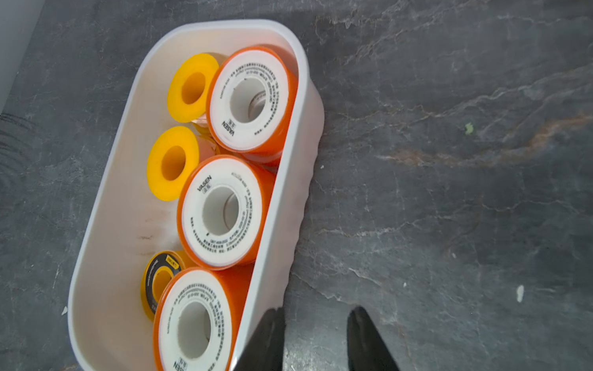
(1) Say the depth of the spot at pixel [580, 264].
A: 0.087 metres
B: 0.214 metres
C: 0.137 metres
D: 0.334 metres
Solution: C
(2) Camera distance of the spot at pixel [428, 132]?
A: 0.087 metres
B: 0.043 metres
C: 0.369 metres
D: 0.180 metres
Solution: D
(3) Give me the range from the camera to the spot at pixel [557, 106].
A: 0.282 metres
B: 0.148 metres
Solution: B
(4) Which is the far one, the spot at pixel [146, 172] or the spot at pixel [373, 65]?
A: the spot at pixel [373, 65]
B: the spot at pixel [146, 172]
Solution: B
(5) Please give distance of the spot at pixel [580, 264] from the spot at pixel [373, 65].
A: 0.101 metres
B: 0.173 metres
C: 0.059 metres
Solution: B
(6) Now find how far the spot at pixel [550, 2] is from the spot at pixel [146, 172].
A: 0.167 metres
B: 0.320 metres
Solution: B
